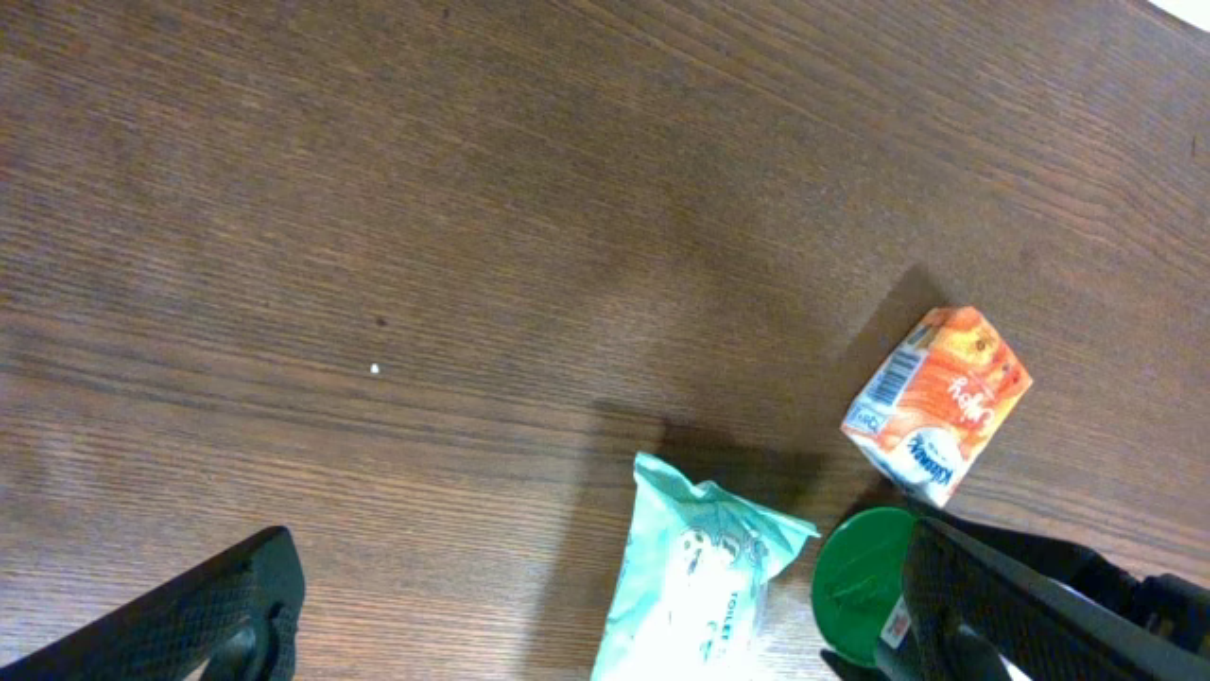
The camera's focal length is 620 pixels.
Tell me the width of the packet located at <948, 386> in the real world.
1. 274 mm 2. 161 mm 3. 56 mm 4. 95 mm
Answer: 3
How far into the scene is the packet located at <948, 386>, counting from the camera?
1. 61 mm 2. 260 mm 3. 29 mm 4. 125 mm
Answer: 2
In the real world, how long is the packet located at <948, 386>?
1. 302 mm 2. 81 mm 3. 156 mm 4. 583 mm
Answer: 2
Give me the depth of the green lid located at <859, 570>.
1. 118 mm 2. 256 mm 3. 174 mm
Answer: 2
